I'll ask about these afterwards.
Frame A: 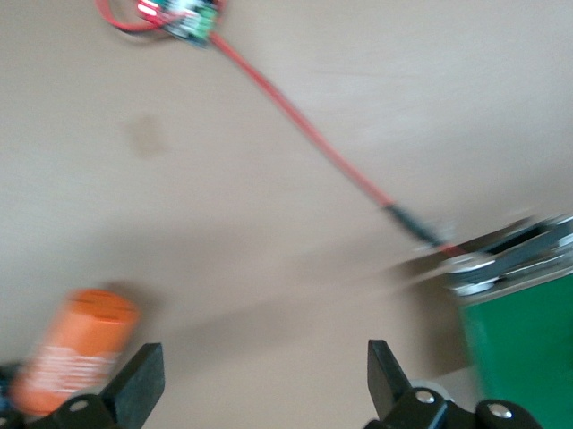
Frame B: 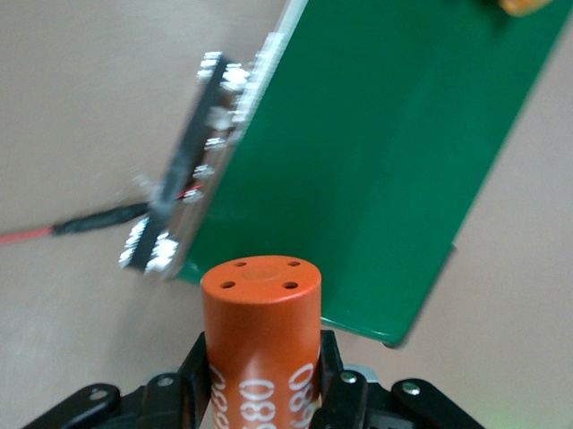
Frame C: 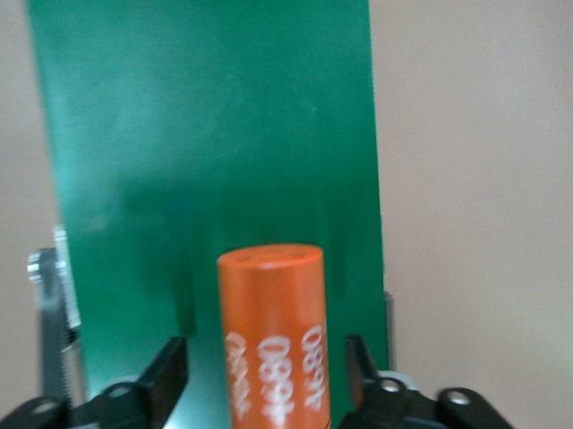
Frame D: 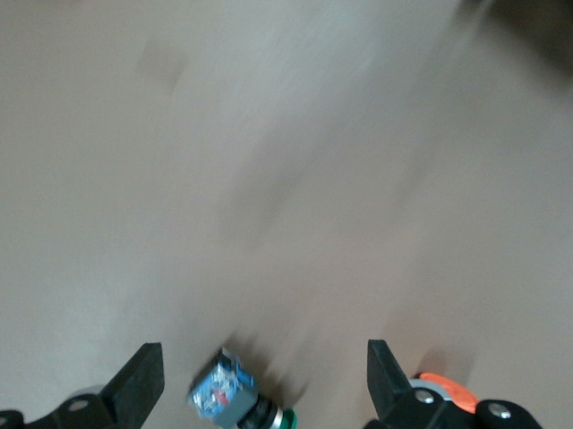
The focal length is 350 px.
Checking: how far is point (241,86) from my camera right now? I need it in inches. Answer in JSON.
{"value_in": 9.8}
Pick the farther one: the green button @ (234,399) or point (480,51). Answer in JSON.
{"value": "point (480,51)"}
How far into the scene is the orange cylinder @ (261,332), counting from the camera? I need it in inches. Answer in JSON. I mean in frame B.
{"value_in": 4.5}
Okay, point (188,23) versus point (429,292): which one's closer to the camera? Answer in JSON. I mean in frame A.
{"value": "point (188,23)"}
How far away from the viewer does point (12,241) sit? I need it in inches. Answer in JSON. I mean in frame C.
{"value_in": 8.1}
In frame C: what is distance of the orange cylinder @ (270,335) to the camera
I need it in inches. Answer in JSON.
{"value_in": 4.9}
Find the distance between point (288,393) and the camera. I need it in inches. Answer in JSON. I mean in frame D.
{"value_in": 10.7}
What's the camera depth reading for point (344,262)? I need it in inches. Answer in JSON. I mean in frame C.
{"value_in": 7.0}
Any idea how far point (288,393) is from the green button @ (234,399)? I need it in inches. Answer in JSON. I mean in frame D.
{"value_in": 2.1}
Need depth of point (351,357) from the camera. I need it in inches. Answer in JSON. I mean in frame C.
{"value_in": 5.4}
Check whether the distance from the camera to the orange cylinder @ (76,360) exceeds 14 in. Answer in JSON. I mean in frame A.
{"value": false}
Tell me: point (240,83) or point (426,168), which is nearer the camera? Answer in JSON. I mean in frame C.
{"value": "point (240,83)"}
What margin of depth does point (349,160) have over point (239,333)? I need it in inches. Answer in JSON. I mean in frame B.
{"value_in": 2.9}
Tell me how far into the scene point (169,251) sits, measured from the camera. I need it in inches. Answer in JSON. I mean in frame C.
{"value_in": 6.3}
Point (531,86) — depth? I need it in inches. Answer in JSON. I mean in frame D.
{"value_in": 11.0}
